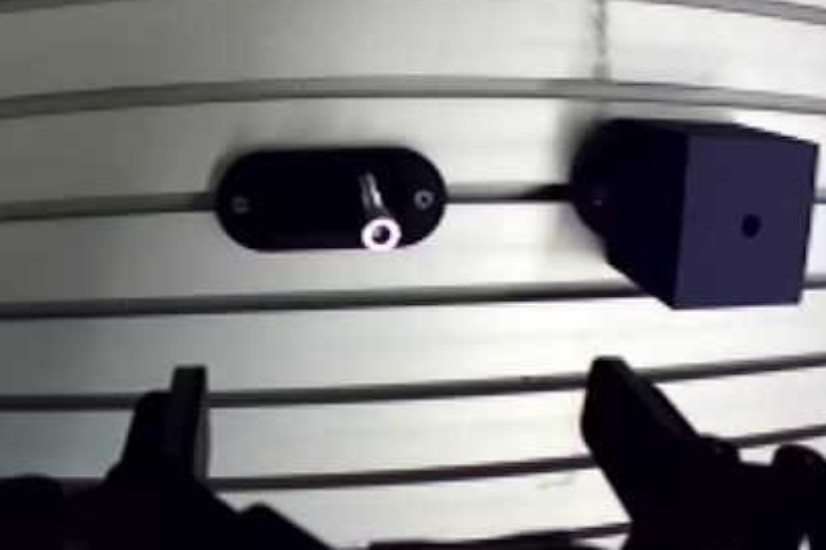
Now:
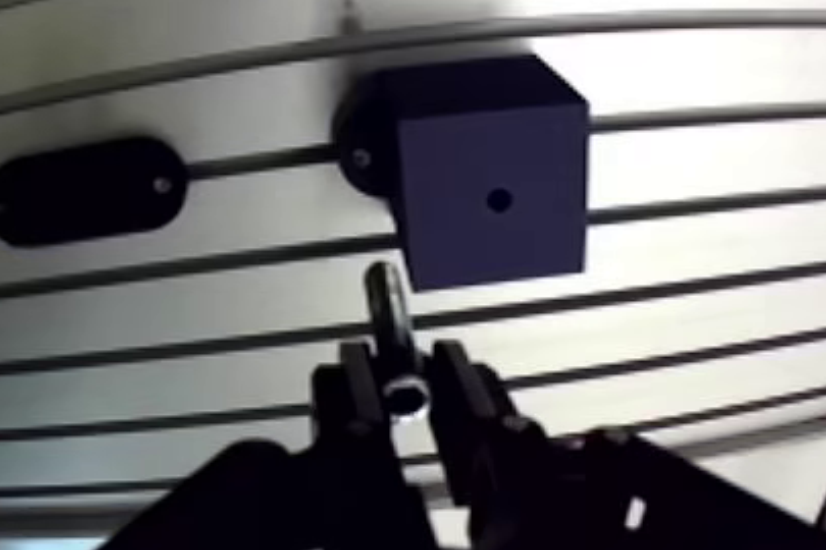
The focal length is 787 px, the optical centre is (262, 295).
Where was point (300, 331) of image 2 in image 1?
[500, 381]
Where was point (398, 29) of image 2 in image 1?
[638, 83]
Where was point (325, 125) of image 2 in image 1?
[565, 165]
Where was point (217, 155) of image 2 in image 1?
[472, 179]
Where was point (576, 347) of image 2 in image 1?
[734, 415]
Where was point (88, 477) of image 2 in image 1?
hidden
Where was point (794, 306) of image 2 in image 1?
out of view
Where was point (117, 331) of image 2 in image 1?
[314, 365]
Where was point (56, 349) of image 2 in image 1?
[237, 382]
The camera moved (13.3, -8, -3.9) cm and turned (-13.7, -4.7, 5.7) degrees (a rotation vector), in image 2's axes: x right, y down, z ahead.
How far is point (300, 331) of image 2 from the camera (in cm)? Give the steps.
In image 1: (500, 381)
Lens distortion: too large to triangulate
Depth by eye ≈ 41.7 cm
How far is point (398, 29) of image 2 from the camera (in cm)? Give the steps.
In image 1: (638, 83)
Lens distortion: too large to triangulate
Depth by eye ≈ 32.5 cm
